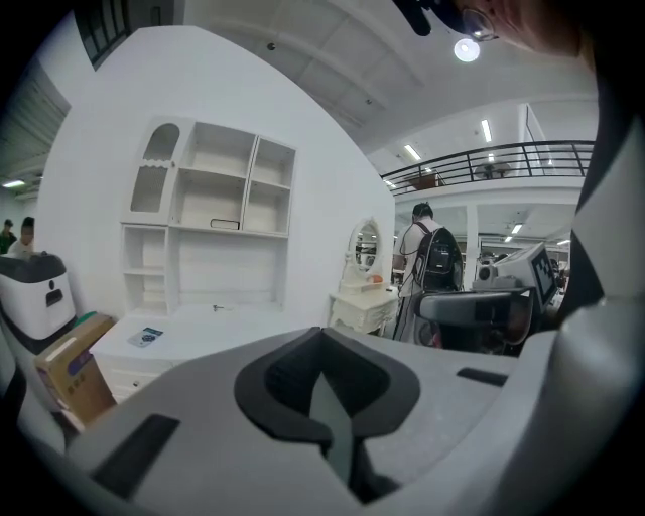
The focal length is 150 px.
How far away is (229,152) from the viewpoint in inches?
36.55

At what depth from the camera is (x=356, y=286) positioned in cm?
154.0

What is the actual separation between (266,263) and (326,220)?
0.677 metres

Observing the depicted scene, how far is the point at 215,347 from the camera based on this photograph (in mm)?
675

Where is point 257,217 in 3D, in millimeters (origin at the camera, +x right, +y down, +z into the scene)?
(-515, -316, 1142)

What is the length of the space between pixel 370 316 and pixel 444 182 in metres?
3.945

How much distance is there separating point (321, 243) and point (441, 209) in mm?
3198

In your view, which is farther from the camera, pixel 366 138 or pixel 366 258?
pixel 366 138

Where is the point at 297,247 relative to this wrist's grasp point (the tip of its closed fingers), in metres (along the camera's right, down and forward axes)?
(-0.214, -0.133, 1.169)

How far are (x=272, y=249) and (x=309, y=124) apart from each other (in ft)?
4.352

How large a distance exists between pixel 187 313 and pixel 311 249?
1.051 meters

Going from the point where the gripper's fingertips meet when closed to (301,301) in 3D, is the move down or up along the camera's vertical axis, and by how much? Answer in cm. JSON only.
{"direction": "down", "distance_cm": 35.0}

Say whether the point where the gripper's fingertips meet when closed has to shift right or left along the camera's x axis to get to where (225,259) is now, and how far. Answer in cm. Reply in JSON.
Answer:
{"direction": "left", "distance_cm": 75.1}

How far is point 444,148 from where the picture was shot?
334.2 cm

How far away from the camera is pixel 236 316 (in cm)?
82.3

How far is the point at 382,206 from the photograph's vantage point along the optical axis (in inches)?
76.54

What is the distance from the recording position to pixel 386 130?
11.931ft

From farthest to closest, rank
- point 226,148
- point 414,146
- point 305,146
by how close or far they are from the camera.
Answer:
point 414,146, point 305,146, point 226,148

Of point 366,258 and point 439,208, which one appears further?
point 439,208

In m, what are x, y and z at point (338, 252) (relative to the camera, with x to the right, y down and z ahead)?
(0.163, -0.043, 1.529)

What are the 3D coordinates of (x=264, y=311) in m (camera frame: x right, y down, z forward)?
(-0.391, 0.377, 0.968)

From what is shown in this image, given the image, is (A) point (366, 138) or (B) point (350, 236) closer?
(B) point (350, 236)

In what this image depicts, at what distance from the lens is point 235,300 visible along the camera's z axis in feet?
3.576

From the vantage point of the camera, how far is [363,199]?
5.647ft

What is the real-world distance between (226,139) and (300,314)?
4.934ft

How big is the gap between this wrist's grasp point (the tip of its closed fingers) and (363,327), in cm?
126.5

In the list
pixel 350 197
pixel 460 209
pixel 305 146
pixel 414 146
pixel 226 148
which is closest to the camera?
pixel 226 148
